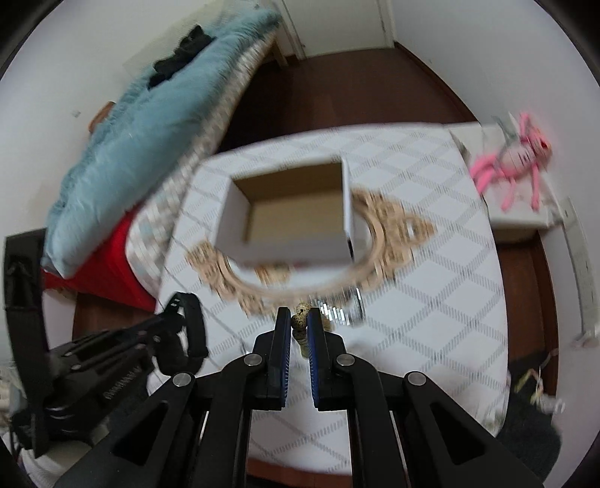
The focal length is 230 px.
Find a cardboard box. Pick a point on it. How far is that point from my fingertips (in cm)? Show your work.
Where the fingertips would meet: at (300, 319), depth ≈ 12.9 cm
Cardboard box: at (292, 216), depth ≈ 35.5 cm
Ahead = object depth - fingertip depth = 35.5 - 12.9 = 22.6 cm
Right of the fingertips ≈ -0.9 cm
Down from the fingertips ≈ -9.7 cm
Straight-line distance = √(ahead² + right² + down²) = √(22.6² + (-0.9)² + (-9.7)²) = 24.6 cm
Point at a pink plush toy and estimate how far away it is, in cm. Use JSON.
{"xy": [484, 170], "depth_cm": 50.9}
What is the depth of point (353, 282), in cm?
29.0
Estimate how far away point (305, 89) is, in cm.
129.4
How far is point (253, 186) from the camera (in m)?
0.354
